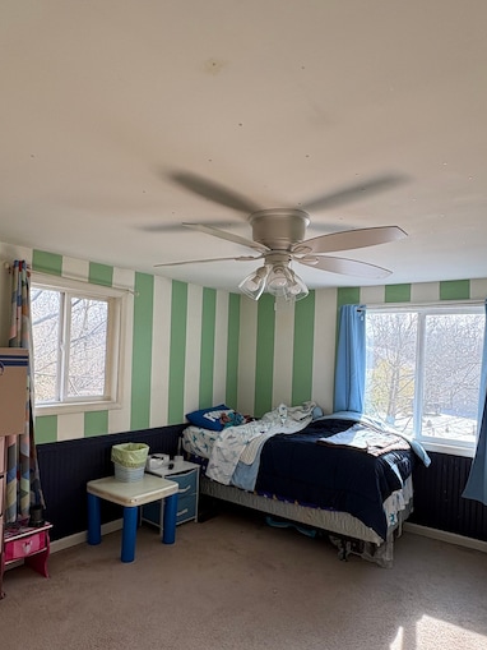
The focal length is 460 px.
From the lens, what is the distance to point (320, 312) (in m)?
5.20

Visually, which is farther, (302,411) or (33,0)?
(302,411)

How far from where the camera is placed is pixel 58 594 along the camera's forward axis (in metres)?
2.91

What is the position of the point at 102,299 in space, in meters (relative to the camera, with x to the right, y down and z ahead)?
(-1.29, -0.21, 4.15)

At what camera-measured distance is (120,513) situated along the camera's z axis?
411cm

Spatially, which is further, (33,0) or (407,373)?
(407,373)

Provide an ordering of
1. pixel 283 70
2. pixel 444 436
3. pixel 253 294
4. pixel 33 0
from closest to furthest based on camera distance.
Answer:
1. pixel 33 0
2. pixel 283 70
3. pixel 253 294
4. pixel 444 436

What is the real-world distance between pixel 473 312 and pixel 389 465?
5.56ft

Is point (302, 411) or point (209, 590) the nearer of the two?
point (209, 590)

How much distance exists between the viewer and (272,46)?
121cm

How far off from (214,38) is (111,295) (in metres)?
3.18

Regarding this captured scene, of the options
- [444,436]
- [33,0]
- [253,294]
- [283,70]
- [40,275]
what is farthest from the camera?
[444,436]

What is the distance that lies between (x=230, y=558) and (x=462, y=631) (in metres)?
1.66

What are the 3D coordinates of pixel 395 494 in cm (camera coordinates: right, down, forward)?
(123, 140, 376)

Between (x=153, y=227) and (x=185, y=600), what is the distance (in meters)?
2.44

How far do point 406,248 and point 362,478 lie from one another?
5.69 feet

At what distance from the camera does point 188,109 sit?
148cm

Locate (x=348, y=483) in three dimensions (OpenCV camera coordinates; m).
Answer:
(0.82, 1.27, 3.64)

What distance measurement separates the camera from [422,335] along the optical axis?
15.3 ft

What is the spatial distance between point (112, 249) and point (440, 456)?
346cm

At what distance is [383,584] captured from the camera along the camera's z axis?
11.1 feet

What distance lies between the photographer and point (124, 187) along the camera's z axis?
7.06 feet

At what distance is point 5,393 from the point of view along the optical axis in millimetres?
2786
